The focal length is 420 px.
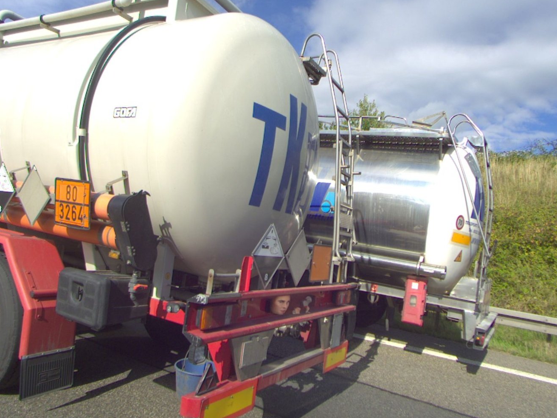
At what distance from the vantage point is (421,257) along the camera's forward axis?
579 cm

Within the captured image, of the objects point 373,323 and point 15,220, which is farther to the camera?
point 373,323

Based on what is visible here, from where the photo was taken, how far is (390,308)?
6840mm

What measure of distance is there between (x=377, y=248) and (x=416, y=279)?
0.68m

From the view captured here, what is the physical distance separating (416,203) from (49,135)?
4.44m

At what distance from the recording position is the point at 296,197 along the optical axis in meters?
3.34

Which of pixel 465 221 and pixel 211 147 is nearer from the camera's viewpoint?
pixel 211 147

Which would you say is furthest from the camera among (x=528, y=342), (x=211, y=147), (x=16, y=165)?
(x=528, y=342)

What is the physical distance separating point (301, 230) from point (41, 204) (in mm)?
2020

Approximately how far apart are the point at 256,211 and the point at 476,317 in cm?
403

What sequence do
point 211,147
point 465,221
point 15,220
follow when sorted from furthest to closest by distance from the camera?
1. point 465,221
2. point 15,220
3. point 211,147

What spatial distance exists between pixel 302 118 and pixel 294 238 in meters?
0.98

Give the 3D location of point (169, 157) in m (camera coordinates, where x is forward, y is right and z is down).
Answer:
(2.64, -0.69, -0.31)

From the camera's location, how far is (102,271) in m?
3.23

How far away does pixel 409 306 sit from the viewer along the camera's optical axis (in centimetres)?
583

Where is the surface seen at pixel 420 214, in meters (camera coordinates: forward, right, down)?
(5.73, 1.93, 0.07)

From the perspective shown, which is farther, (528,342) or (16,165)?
(528,342)

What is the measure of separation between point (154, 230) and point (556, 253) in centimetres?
1256

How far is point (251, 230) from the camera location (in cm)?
307

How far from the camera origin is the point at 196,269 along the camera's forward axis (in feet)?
10.0

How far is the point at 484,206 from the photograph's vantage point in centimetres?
609

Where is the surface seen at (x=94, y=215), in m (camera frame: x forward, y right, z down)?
(2.82, -1.25, 0.04)

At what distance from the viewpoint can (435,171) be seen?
5.83m
